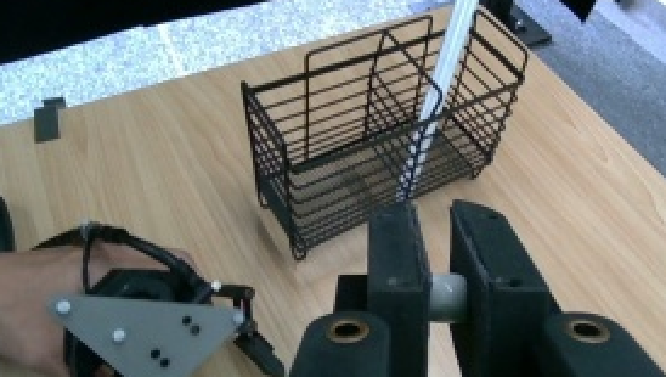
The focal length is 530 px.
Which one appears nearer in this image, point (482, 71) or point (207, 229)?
point (207, 229)

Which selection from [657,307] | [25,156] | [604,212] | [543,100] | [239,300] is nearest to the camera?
[239,300]

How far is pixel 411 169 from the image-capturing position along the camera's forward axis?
0.43 meters

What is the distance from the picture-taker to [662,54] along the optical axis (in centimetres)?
164.5

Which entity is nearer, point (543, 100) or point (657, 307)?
point (657, 307)

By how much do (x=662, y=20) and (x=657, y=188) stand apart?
1.53 m

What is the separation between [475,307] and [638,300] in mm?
420

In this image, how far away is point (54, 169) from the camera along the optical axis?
0.51 m

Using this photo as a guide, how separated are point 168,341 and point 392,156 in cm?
30.1

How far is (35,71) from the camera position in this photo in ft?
5.08

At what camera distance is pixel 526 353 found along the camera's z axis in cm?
7.3

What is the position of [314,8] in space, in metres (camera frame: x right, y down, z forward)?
(-0.051, -0.566, 1.710)

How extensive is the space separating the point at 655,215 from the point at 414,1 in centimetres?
142.5

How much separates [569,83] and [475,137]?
1.19 m

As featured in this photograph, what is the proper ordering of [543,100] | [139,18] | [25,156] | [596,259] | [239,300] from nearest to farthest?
[239,300], [596,259], [25,156], [543,100], [139,18]

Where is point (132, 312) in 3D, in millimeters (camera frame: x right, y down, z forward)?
(-96, 60, 263)

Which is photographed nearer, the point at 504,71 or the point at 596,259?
the point at 596,259

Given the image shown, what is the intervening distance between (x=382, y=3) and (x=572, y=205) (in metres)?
1.39

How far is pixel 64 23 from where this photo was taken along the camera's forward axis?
4.293 feet

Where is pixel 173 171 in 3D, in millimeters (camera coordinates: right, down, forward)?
(-145, -15, 505)

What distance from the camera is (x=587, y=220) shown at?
1.549ft

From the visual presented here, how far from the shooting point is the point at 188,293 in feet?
1.00

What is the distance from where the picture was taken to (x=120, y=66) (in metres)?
1.55
